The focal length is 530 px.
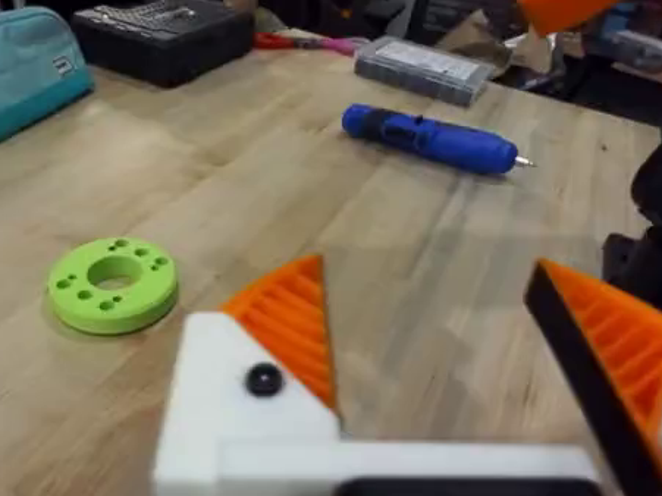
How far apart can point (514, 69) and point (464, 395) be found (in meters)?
0.931

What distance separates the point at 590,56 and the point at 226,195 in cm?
123.5

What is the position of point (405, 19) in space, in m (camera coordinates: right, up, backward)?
(0.226, 0.694, -1.652)

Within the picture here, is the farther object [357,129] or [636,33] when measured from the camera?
[636,33]

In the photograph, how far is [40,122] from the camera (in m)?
0.577

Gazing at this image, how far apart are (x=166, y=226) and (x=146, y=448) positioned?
0.216 m

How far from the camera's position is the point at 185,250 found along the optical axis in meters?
0.440

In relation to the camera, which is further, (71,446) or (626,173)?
(626,173)

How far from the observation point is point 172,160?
55.3 cm

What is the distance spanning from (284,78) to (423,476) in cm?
76.2

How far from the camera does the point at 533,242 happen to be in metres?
0.535

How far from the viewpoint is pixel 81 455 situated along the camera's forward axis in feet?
0.941

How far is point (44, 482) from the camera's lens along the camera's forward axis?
0.272m

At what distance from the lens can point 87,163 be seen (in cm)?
52.5

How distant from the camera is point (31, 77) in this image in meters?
0.563

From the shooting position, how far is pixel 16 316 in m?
0.356

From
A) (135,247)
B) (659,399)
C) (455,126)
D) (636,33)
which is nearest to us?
(659,399)

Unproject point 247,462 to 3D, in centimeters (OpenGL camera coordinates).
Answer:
(-1.5, -3.7, -9.2)

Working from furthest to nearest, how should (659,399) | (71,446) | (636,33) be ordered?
(636,33) → (71,446) → (659,399)

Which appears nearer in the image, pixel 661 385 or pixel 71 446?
pixel 661 385

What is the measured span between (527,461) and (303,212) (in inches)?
17.10

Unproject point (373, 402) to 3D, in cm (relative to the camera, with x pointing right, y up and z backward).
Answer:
(2.7, -10.1, -34.9)

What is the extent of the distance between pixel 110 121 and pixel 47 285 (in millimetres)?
306
